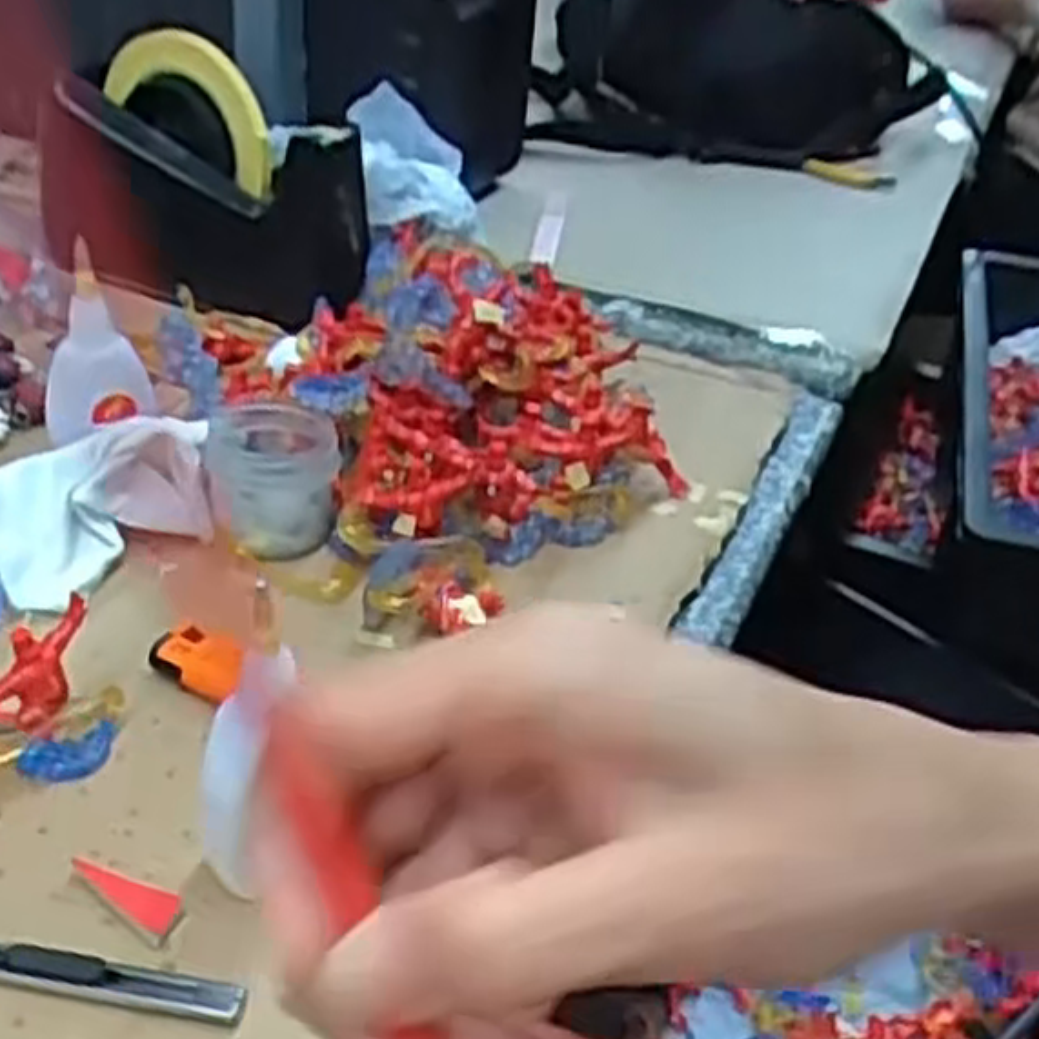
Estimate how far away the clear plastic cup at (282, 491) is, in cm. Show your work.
Edges: (273, 401), (273, 561)
Actual span ~ 6.5 cm
Span in the image = 561 - 401 = 160 px
Focal length ~ 1340 px
Depth = focal length * actual span / span in the image = 1340 * 6.5 / 160 = 54.4 cm
